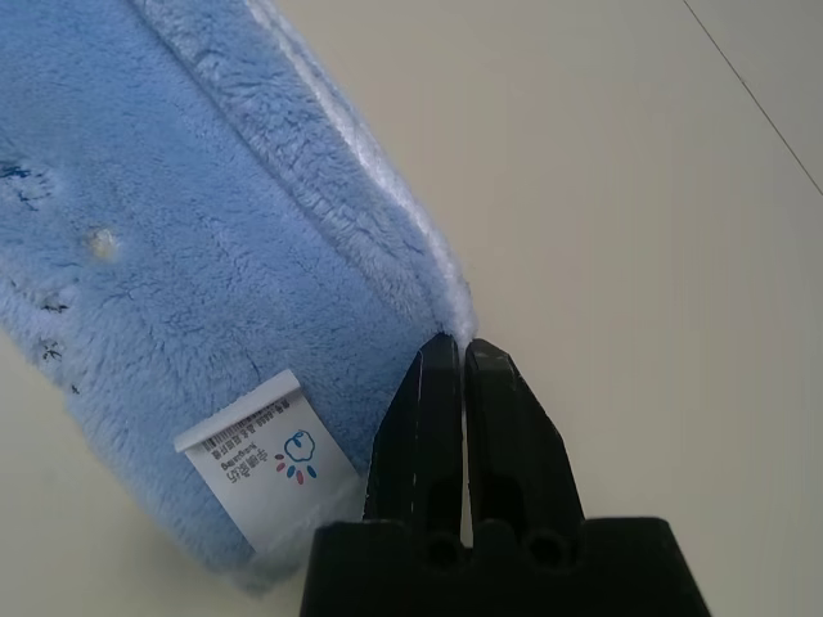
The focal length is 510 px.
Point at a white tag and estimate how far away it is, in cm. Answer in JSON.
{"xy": [266, 456], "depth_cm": 12.3}
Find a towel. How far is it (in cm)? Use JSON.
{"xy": [212, 232], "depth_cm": 13.0}
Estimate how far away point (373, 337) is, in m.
0.142
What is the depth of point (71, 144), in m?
0.121
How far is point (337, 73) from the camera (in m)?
0.180
